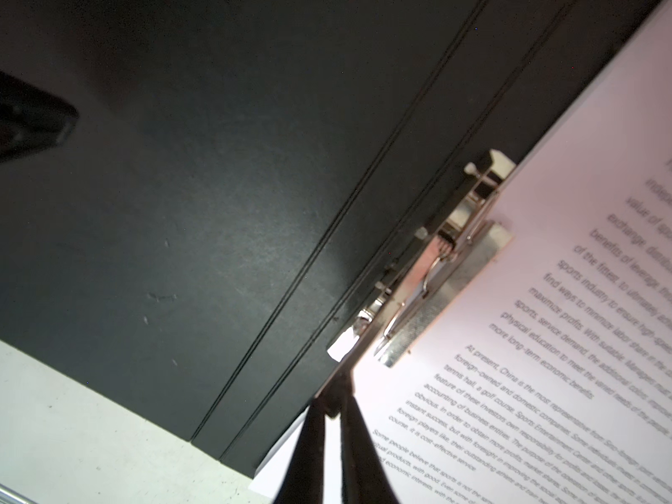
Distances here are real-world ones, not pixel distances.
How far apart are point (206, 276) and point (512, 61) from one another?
128 mm

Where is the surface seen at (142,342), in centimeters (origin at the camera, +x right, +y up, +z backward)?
(-9.5, -4.2, -13.7)

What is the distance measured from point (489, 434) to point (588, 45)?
14.7 centimetres

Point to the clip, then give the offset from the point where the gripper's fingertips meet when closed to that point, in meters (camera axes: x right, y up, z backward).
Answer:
(435, 279), offset (0.041, 0.040, -0.013)

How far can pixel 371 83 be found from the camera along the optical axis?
88mm

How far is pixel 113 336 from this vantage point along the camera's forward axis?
13.7cm

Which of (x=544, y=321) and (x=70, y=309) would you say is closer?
(x=544, y=321)

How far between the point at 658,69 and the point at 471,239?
0.206 feet

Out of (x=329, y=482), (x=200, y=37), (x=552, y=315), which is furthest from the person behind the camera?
(x=329, y=482)

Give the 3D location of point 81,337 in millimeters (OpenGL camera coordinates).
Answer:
(-128, -40, -140)

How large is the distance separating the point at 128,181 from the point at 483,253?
0.134m

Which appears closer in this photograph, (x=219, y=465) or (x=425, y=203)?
(x=425, y=203)

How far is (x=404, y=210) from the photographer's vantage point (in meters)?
0.102

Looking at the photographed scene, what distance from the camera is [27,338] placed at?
0.144 meters

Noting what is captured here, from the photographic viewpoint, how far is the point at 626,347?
113 millimetres

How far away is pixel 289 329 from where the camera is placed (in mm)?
126

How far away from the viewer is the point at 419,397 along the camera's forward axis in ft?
0.432

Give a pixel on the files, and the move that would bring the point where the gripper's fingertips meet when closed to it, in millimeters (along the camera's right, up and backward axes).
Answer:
[596,305], offset (100, 32, -13)

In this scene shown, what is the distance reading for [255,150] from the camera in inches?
3.87
